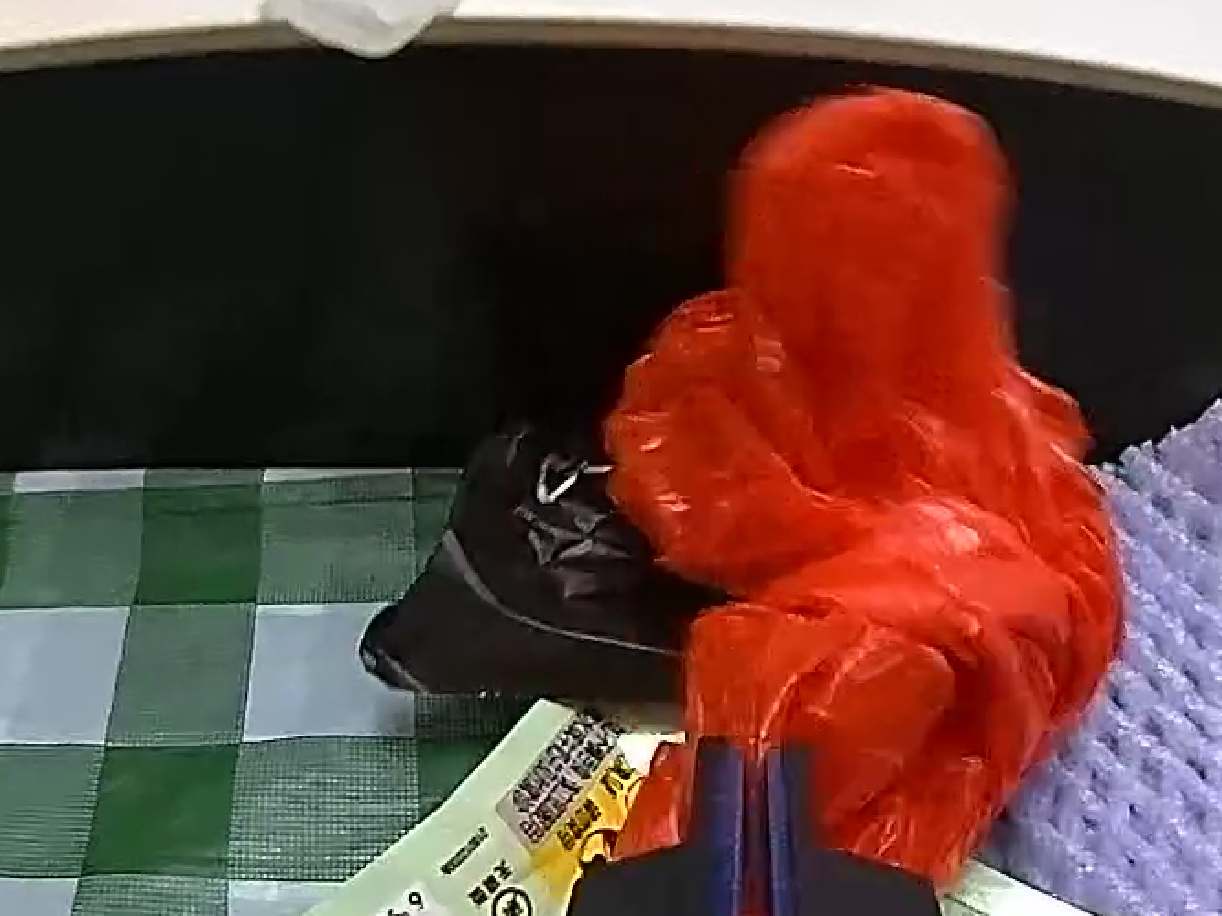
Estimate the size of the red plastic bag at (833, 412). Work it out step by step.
Physical size ≈ 9.6 cm
Endpoints: (753, 146), (968, 856)
Apparent size = √((968 − 753)² + (856 − 146)²) = 742 px
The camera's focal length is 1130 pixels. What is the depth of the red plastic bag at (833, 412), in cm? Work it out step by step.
Depth = focal length × physical size / apparent size = 1130 × 9.6 / 742 = 14.6 cm
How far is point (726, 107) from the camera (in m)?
0.19
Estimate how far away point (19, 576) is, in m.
0.19
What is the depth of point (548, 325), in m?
0.21
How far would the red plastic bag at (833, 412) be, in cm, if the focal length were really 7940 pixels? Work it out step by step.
Depth = focal length × physical size / apparent size = 7940 × 9.6 / 742 = 102.7 cm
